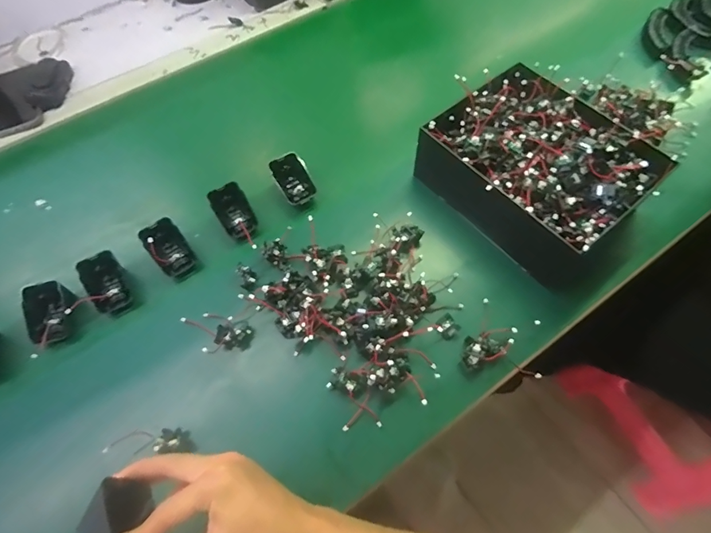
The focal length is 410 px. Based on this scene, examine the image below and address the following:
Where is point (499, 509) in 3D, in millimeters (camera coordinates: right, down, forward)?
(339, 573, 972)

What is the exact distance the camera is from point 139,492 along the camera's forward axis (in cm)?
31.9

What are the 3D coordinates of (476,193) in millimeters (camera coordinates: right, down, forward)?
(181, -110, 621)

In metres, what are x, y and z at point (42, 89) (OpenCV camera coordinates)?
(-0.497, -0.281, 0.655)

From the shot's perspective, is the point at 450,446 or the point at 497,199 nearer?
the point at 497,199

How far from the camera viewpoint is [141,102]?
663mm

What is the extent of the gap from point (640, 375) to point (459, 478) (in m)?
0.54

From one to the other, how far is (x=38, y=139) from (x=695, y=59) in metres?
1.02

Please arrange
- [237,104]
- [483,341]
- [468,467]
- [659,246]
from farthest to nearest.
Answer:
1. [468,467]
2. [237,104]
3. [659,246]
4. [483,341]

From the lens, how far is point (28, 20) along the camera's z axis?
0.81 meters

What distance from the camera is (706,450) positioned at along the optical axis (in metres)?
0.91

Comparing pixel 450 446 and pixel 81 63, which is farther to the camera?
pixel 450 446

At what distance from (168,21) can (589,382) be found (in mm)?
1239

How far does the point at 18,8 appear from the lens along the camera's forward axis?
30.95 inches

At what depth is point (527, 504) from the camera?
97.2cm

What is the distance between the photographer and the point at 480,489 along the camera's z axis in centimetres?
100.7

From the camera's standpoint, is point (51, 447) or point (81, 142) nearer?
point (51, 447)

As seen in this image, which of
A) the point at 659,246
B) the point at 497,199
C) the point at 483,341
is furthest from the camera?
the point at 497,199

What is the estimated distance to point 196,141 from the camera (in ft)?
2.28

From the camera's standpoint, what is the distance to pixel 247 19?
0.77 metres

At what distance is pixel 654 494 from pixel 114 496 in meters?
1.11

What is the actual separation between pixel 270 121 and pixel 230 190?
0.27m

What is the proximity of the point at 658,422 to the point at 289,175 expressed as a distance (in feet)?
3.49
